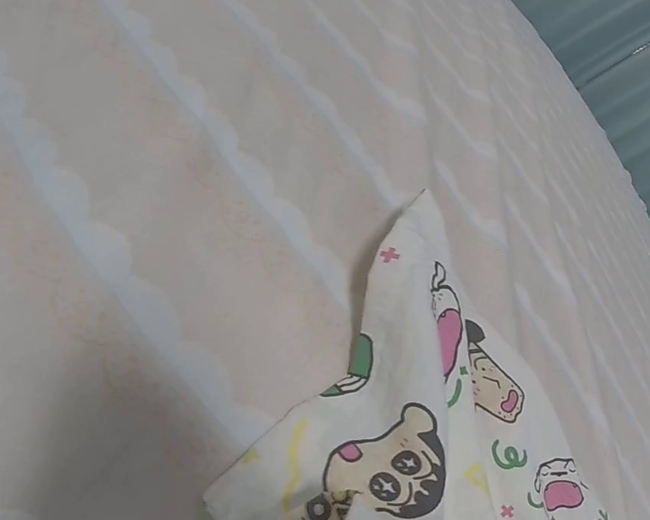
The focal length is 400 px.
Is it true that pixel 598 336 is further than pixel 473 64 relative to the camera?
No

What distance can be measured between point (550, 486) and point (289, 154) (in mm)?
239

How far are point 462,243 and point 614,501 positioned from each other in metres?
0.252

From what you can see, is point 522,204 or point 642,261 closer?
point 522,204

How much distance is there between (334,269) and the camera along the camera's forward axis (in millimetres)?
196

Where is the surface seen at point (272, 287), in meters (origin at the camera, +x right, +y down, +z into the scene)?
(-0.022, 0.011, 0.174)

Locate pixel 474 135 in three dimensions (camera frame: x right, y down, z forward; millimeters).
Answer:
(128, -118, 353)

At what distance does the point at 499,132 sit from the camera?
0.399m

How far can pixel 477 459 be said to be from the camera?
0.528ft

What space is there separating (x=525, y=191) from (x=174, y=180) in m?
0.320

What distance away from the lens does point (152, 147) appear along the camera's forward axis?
0.588ft

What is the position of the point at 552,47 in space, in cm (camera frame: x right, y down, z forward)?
(62.9, -70.0, 108.3)

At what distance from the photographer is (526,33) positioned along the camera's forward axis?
0.798 metres

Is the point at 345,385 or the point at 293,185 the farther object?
the point at 293,185

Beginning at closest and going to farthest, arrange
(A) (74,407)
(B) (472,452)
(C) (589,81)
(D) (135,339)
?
1. (A) (74,407)
2. (D) (135,339)
3. (B) (472,452)
4. (C) (589,81)

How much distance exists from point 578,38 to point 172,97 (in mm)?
1292

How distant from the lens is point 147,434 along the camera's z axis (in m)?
0.120

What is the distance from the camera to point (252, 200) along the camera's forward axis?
0.192m

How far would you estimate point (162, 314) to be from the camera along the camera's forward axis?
0.475 feet

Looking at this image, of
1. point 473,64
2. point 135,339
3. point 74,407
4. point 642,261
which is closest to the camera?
point 74,407

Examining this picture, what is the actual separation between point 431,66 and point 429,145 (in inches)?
5.27

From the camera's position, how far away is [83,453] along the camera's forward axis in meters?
0.108

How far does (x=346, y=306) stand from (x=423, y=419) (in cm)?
6.9
